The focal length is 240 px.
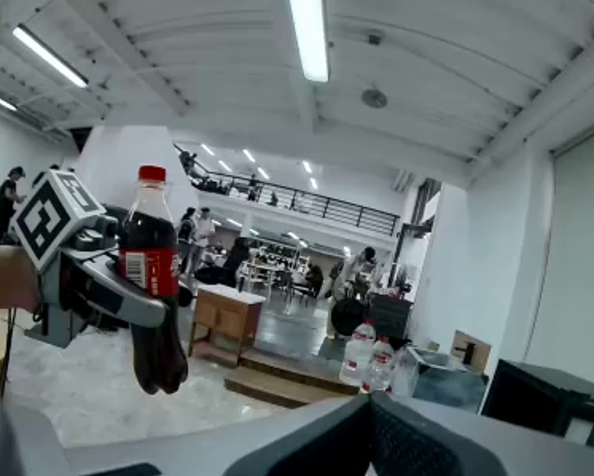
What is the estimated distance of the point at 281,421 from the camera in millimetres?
81

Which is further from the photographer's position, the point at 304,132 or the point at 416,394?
the point at 304,132

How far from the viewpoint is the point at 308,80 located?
202.0 centimetres

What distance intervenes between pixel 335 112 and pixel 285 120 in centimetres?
59.3

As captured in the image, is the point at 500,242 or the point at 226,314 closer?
the point at 500,242

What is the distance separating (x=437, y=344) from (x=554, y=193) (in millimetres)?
1790

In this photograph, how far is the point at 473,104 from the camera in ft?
4.989

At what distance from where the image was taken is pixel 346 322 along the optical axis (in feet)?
8.789

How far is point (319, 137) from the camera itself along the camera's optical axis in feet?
8.773

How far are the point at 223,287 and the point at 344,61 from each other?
2.435 m

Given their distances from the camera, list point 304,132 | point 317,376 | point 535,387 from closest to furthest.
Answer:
point 535,387, point 317,376, point 304,132

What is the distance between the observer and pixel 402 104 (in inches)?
76.64

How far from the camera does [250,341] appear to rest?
239.3 cm

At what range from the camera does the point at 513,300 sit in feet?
3.495

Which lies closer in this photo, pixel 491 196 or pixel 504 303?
pixel 504 303

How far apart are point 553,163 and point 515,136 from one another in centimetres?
38.1

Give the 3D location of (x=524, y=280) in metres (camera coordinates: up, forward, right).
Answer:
(-0.232, 1.061, 1.423)

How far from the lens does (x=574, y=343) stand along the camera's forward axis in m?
0.618

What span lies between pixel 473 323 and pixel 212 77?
3435 mm

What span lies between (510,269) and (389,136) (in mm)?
1914

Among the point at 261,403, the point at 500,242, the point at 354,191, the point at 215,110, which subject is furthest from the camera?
the point at 354,191

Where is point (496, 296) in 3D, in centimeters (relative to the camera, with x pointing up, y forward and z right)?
(-38.4, 125.8, 136.7)

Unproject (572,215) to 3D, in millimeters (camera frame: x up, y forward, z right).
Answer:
(225, 859, 1623)
